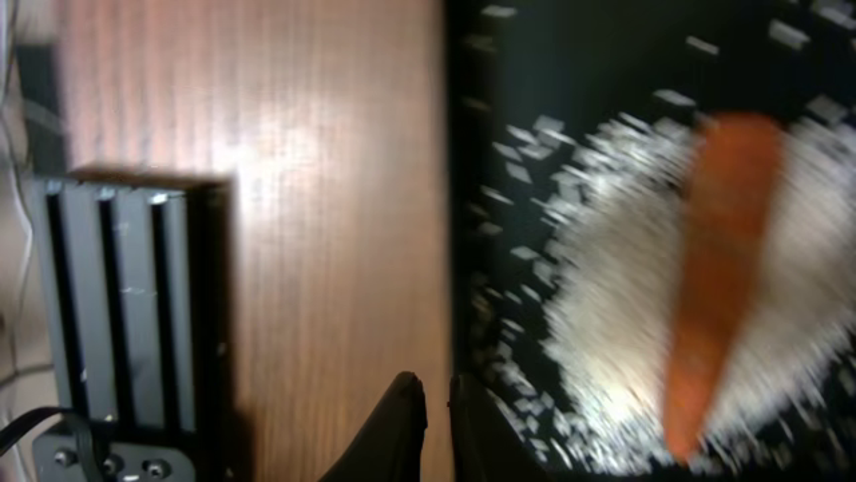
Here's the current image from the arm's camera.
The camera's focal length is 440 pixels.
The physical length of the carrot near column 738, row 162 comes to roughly 144 millimeters.
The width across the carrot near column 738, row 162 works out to 29 millimeters.
